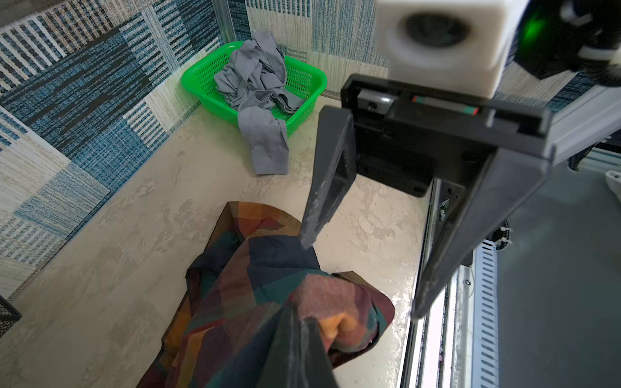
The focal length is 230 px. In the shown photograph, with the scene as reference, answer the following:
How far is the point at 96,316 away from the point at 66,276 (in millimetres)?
119

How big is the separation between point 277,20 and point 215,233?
59.4 cm

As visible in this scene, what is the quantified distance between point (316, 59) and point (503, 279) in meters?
0.692

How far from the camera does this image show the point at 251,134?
529mm

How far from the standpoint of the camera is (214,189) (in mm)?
546

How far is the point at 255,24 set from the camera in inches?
26.90

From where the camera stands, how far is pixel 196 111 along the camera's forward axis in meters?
0.688

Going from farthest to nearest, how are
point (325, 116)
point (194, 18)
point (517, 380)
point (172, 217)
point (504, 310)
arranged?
point (194, 18)
point (172, 217)
point (504, 310)
point (517, 380)
point (325, 116)

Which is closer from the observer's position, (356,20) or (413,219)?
(413,219)

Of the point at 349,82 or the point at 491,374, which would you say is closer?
the point at 349,82

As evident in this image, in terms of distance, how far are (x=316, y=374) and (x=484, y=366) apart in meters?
0.484

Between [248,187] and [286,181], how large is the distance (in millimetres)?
96

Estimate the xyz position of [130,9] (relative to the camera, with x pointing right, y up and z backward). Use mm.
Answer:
(-400, 383, -468)

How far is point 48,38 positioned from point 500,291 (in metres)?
0.935

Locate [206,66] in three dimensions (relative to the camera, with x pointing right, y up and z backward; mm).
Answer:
(-312, 357, -651)

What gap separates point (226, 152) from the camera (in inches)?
23.78

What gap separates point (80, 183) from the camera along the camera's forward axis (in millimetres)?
482

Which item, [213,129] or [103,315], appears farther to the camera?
[213,129]

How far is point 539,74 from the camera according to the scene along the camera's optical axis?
0.566ft

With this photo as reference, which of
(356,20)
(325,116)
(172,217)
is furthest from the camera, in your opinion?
(356,20)

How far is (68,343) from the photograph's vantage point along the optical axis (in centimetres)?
38.1

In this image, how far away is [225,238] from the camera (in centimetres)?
46.0

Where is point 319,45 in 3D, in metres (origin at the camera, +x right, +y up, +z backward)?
(0.024, 0.410, -0.660)
